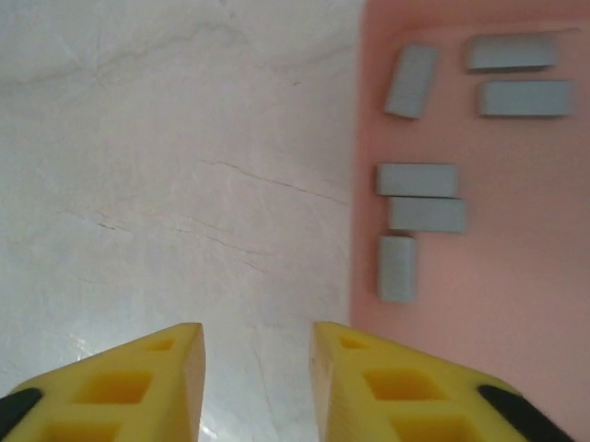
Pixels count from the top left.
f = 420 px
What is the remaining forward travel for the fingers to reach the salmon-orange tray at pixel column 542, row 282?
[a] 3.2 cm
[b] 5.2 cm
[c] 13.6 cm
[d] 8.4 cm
b
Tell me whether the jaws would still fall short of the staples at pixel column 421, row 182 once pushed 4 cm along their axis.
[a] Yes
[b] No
a
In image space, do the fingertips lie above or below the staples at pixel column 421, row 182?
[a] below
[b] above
a
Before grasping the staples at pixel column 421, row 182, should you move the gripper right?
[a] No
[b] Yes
b
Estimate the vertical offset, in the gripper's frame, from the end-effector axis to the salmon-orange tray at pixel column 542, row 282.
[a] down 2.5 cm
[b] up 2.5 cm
a
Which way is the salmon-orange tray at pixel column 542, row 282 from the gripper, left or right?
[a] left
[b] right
b
